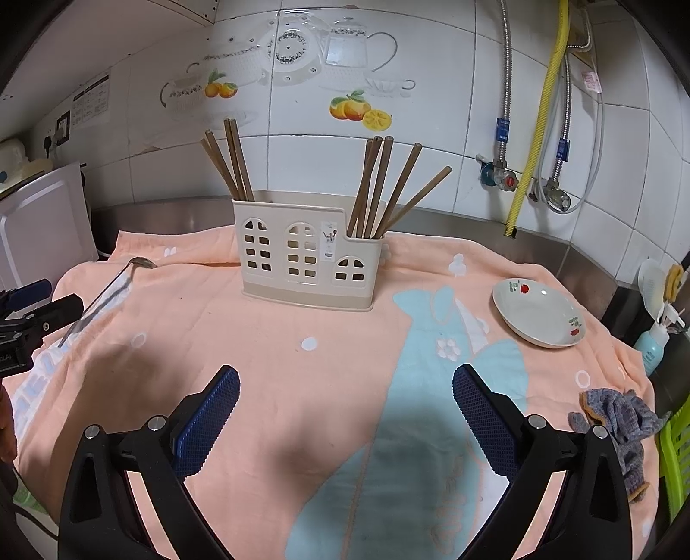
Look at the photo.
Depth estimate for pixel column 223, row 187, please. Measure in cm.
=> It's roughly 41.9 centimeters from the lens.
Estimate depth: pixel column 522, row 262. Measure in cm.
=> 44.6 centimeters or so.
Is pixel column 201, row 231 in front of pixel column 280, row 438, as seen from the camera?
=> no
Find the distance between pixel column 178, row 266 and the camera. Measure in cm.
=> About 40.2 centimeters.
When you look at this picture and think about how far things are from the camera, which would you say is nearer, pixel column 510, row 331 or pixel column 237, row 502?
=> The closer one is pixel column 237, row 502.
